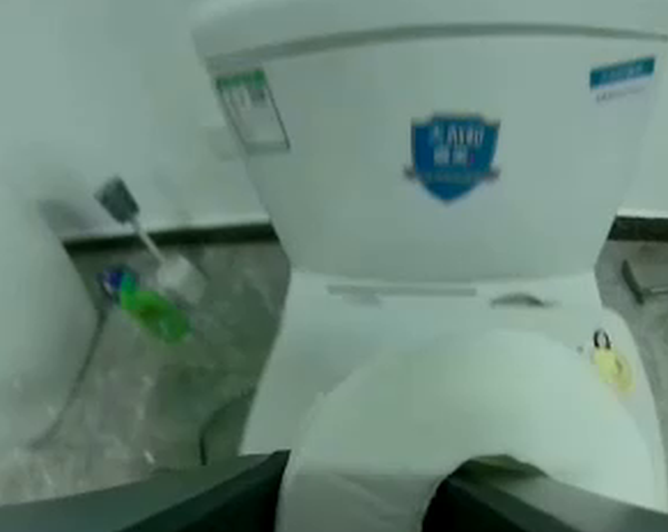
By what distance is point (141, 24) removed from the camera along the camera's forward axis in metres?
0.581

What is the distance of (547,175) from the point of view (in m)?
0.254

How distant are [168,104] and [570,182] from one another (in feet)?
2.616

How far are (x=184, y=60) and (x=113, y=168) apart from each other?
1.397 feet

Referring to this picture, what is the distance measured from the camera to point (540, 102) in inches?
8.24

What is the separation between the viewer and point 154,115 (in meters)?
0.744

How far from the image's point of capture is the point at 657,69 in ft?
0.546

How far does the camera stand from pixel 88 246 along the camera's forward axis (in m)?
1.162

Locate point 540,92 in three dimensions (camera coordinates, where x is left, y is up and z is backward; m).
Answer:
(-0.143, 0.123, -0.204)

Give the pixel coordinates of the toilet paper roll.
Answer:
(352, 489)

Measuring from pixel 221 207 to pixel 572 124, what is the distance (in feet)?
2.872

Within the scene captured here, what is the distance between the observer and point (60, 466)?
0.661m

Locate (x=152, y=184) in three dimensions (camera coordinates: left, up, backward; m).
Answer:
(0.511, 0.229, -0.913)

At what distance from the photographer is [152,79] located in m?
0.673
